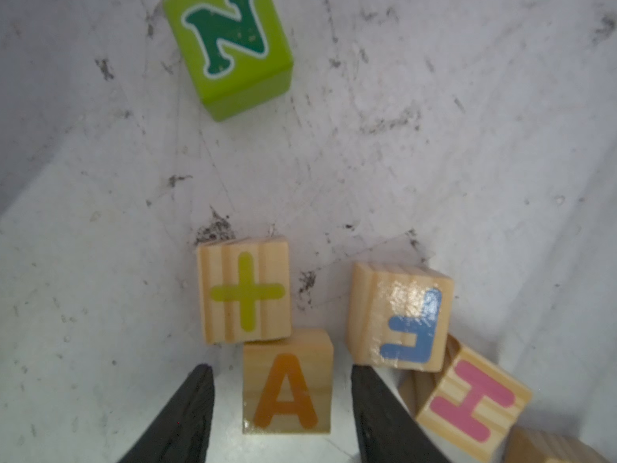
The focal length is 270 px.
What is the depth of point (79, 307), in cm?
10.0
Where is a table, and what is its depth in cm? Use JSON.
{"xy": [70, 281], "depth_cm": 9.9}
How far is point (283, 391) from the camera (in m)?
0.089
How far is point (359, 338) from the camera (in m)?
0.090
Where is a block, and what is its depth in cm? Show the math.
Pixel: (287, 384)
Opposite edges: (287, 433), (288, 338)
Size in pixels = √((288 − 287)² + (433 − 338)²) = 95 px
Physical size ≈ 3.1 cm
Depth = focal length × physical size / size in pixels = 270 × 3.1 / 95 = 8.8 cm
